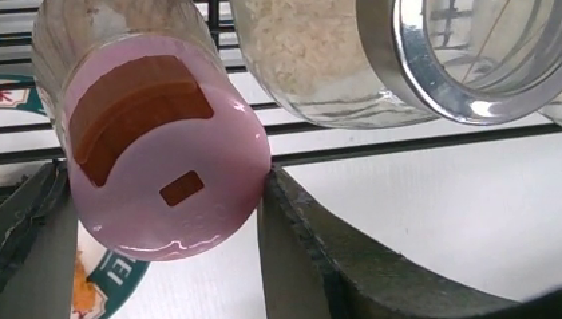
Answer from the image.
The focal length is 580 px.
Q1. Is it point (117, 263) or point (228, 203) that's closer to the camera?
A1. point (228, 203)

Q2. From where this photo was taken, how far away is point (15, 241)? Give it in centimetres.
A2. 8.7 cm

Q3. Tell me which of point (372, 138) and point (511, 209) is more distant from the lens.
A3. point (511, 209)

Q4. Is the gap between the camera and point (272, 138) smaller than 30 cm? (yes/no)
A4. no

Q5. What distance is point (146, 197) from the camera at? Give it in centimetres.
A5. 12.7 cm

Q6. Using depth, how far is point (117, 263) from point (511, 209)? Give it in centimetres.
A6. 34.0 cm

